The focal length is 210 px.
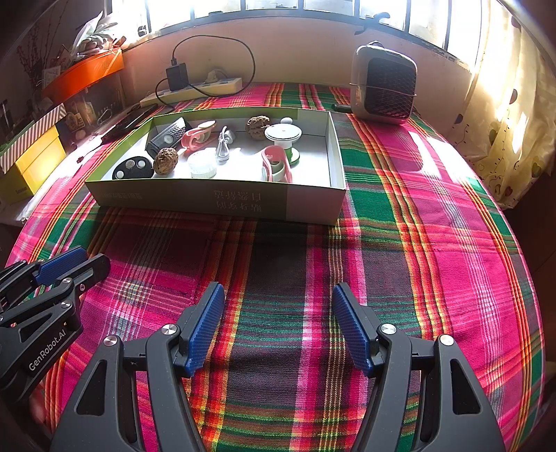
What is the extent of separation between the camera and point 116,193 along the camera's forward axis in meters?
0.15

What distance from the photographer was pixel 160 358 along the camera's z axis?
5.6 centimetres

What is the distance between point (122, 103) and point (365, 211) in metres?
0.72

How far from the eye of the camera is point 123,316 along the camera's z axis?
4.29 inches

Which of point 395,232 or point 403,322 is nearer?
point 403,322

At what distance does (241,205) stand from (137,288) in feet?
0.32

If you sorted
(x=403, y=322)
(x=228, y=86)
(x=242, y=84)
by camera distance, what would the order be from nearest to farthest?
(x=403, y=322), (x=228, y=86), (x=242, y=84)

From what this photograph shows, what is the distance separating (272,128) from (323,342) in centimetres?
18.1

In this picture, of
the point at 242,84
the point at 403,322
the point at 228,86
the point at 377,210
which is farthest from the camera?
the point at 242,84

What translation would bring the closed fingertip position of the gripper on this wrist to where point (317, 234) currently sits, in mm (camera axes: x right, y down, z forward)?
(28, -36, 21)

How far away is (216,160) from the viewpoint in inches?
8.15

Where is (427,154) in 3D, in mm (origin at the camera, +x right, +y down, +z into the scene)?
(223, -116, 241)

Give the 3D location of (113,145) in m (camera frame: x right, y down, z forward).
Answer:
(-0.287, -0.155, 0.271)

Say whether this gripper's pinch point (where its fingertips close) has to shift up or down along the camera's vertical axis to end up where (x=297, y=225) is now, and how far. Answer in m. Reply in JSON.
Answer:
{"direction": "up", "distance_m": 0.042}

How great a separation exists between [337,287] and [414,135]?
335mm

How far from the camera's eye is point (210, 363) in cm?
9.7

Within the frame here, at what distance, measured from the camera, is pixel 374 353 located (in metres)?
0.06

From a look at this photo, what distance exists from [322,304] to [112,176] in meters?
0.23

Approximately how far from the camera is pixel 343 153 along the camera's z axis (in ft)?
0.73

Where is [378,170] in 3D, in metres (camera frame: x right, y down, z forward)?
(0.110, -0.067, 0.204)

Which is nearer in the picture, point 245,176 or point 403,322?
point 403,322

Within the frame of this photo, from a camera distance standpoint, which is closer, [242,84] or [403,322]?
[403,322]

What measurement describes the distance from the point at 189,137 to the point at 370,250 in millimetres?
213

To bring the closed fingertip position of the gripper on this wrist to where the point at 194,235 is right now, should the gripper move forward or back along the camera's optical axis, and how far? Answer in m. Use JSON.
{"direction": "forward", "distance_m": 0.022}

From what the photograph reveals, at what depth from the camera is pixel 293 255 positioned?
14.1 centimetres

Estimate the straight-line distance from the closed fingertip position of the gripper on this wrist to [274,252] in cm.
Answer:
2.7

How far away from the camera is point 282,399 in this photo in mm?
86
